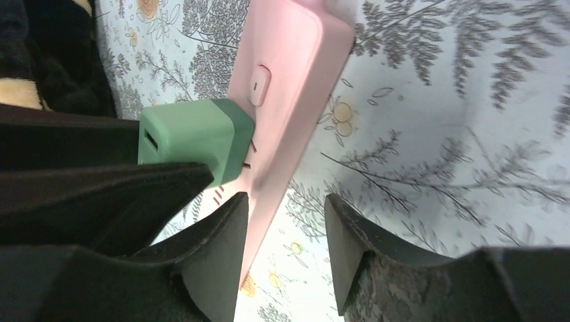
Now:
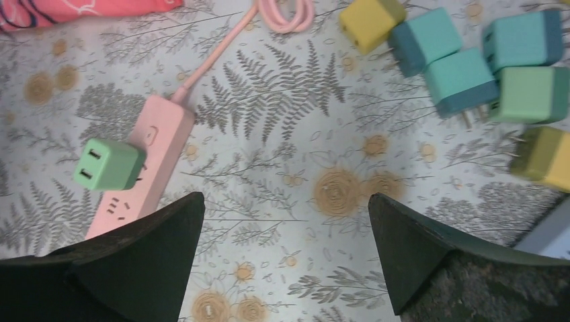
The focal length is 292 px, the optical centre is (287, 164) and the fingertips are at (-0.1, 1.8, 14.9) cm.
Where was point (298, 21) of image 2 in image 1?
out of view
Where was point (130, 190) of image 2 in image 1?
[233, 182]
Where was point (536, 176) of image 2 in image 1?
out of view
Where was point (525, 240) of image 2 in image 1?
out of view
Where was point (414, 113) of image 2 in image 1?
out of view
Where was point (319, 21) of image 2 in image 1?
out of view
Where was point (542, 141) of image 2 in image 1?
out of view
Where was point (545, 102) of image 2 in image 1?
out of view
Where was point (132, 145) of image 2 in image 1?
[229, 107]
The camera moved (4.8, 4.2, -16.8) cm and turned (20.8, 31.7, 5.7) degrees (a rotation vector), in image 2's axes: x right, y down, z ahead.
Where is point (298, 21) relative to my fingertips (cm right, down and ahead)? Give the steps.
In image 1: out of view, so can't triangulate
Estimated depth: about 26.0 cm
Right of the camera: about 1.0 cm
Down from the camera: about -12.9 cm
From the fingertips = (right, down, depth) - fingertips = (1.0, -12.9, 26.0) - (-0.1, 1.8, 14.9) = (1.1, -14.7, 11.1) cm
Is that point where the fingertips would close? no
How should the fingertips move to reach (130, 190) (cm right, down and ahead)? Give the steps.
In image 1: (233, 182)
Lens distortion: small
Corrected for the turn = (233, 182) rotated by (-20.8, -31.7, -5.7) degrees = (9, 346)
Disparity in y = 346 - 190 = 156 px
Pixels from centre = 346 - 164 = 182 px
Depth = (focal length * move down - pixels from centre * move ahead) / disparity = (292 * 4.2 - 182 * (-16.8)) / 156 = (1226.4 - (-3057.6)) / 156 = 4284 / 156 = 27.5 cm
Right of the camera: about -15.0 cm
Down from the camera: about 2.5 cm
From the fingertips = (right, down, depth) - fingertips = (-15.0, 2.5, 27.5) - (-0.1, 1.8, 14.9) = (-14.9, 0.7, 12.6) cm
Is that point where the fingertips would close? no
